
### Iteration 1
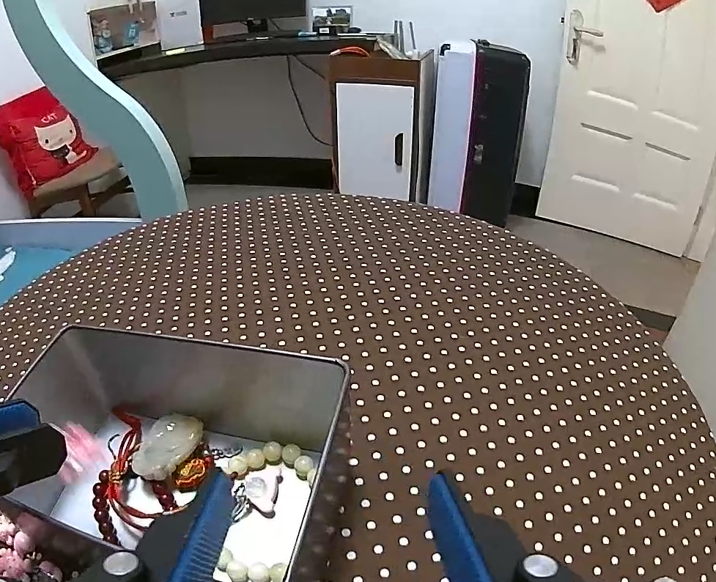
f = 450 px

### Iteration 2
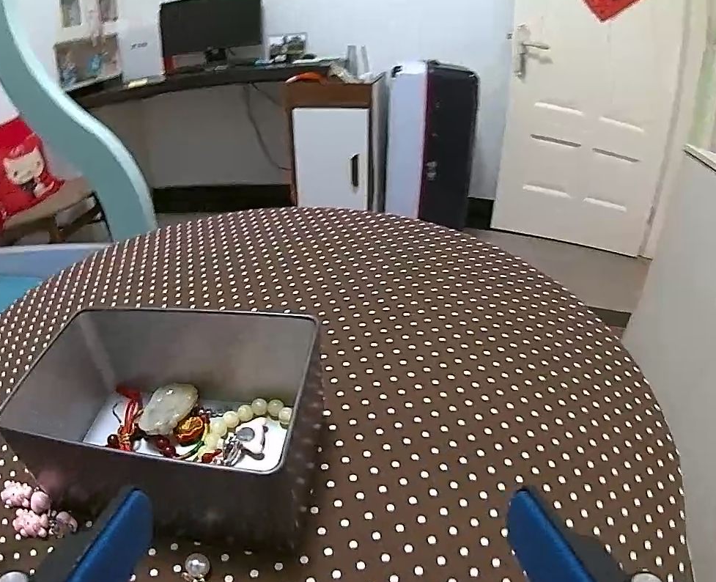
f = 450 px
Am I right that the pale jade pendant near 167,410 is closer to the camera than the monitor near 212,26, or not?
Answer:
yes
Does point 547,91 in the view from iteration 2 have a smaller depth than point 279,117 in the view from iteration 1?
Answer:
yes
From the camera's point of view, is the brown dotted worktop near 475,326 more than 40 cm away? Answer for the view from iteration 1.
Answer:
no
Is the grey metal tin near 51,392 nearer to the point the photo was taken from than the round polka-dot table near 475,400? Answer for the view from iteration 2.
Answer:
yes
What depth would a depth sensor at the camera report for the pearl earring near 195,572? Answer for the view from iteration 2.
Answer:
16.1 cm
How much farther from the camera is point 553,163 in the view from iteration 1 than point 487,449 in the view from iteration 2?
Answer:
164.4 cm
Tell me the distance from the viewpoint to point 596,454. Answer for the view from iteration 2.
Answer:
22.7 cm
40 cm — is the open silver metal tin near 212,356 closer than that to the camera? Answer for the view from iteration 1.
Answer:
yes
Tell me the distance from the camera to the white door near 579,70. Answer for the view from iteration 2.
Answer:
168.3 cm
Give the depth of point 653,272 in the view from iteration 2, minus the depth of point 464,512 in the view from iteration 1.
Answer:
103.1 cm
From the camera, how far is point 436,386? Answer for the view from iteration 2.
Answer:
27.5 cm
